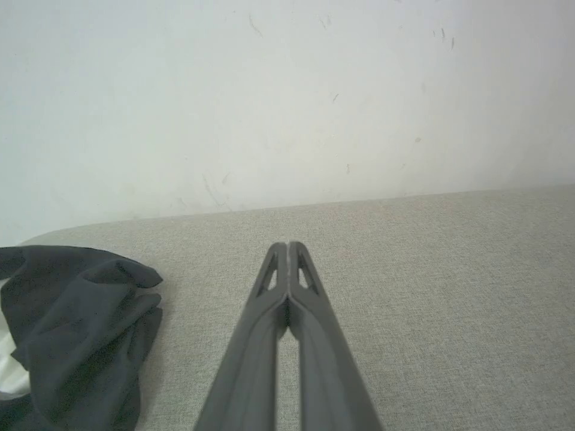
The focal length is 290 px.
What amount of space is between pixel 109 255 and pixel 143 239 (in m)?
0.089

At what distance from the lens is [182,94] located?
1.510 feet

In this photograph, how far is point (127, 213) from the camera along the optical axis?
57.8 cm

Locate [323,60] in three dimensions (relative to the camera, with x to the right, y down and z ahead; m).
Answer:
(0.055, -0.235, 0.439)

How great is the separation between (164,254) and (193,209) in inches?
9.46

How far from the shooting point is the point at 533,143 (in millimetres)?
528

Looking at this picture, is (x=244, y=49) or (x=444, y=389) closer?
(x=444, y=389)

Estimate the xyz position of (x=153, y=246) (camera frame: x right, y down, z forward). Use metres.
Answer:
(-0.163, 0.039, 0.365)

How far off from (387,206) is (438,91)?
0.744 ft

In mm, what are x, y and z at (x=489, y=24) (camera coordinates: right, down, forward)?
(303, -288, 415)

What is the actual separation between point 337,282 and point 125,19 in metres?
0.446

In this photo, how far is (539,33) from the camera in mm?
423

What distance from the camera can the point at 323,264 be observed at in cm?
30.6

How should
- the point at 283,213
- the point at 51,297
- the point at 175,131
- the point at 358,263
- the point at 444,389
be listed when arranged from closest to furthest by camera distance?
the point at 444,389 < the point at 51,297 < the point at 358,263 < the point at 283,213 < the point at 175,131

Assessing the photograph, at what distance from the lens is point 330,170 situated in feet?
1.791

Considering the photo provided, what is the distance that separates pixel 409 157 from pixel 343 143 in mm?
131

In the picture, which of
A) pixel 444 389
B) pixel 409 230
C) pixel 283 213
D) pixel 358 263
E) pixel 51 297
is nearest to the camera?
pixel 444 389

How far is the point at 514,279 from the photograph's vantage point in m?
0.269

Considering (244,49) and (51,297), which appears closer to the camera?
(51,297)

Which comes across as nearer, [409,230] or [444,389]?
[444,389]

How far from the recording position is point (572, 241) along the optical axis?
0.313m

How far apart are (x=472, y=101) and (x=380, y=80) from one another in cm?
17.0

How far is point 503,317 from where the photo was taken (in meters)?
0.237
